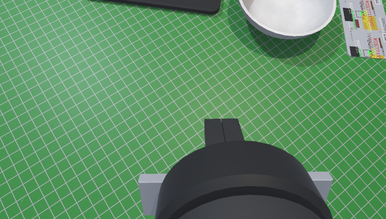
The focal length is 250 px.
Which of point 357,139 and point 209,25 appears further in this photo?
point 209,25

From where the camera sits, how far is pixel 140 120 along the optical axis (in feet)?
0.765

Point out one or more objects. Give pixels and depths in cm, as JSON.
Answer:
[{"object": "card", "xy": [364, 27], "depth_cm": 28.2}, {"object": "bowl", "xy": [289, 16], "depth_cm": 27.8}]

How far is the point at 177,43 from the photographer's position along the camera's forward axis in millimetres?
263

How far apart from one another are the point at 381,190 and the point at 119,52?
28.4 centimetres

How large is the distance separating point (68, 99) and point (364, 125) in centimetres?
29.1

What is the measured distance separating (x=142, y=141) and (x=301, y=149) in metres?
0.150

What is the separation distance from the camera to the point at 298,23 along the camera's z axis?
27.5 centimetres

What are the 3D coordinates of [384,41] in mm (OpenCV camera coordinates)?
(216, -76, 277)

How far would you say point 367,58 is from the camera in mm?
269

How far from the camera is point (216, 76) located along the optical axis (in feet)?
0.829

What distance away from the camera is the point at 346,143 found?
0.236 metres

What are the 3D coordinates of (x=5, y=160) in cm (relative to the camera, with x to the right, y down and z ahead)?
(-16.4, 4.5, 21.5)

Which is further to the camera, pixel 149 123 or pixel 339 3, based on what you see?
pixel 339 3

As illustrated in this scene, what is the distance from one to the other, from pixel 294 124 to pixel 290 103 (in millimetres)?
22

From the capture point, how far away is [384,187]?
224 millimetres

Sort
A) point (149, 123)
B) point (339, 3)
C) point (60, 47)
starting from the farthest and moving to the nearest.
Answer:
point (339, 3) > point (60, 47) > point (149, 123)

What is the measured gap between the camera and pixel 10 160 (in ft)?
0.707
